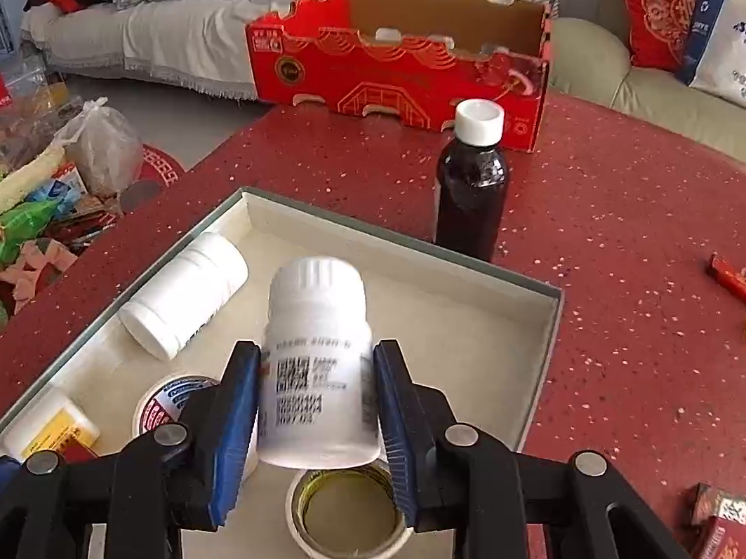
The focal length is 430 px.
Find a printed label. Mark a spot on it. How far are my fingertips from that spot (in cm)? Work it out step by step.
Where the fingertips would meet: at (320, 361), depth ≈ 12.9 cm
Printed label: at (317, 366), depth ≈ 10.2 cm
Ahead = object depth - fingertip depth = 10.2 - 12.9 = -2.7 cm
Right of the fingertips ≈ -0.1 cm
Down from the fingertips ≈ -0.7 cm
Distance = √(ahead² + right² + down²) = √((-2.7)² + (-0.1)² + (-0.7)²) = 2.8 cm
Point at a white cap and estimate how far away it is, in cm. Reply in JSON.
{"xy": [479, 123], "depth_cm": 19.0}
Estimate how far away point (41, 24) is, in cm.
187.2
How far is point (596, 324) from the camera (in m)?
0.215
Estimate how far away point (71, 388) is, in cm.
19.4
